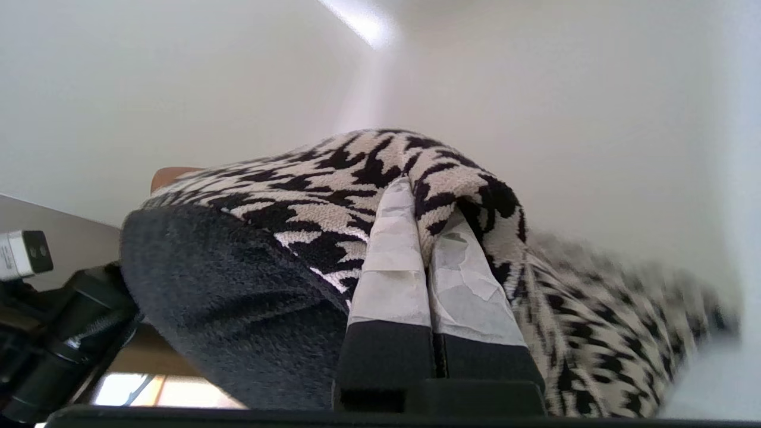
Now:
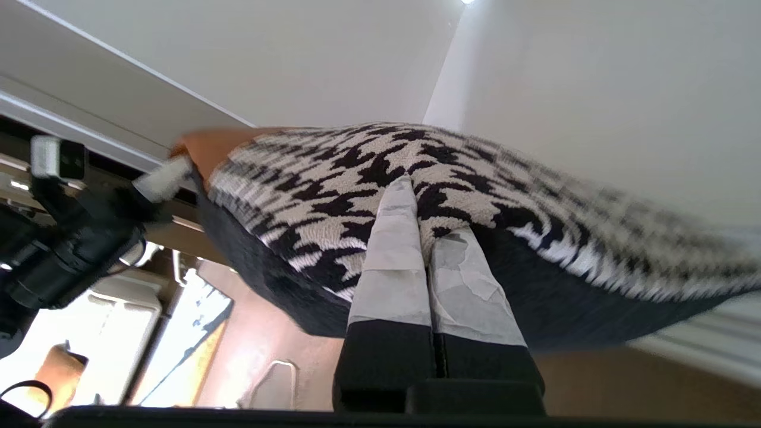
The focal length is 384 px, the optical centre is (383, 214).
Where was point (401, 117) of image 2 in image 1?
hidden
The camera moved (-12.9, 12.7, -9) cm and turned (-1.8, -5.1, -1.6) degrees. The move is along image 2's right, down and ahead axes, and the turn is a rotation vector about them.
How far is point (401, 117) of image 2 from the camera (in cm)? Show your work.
Same point in image 1: hidden, so can't triangulate
Estimated depth ≈ 75.3 cm
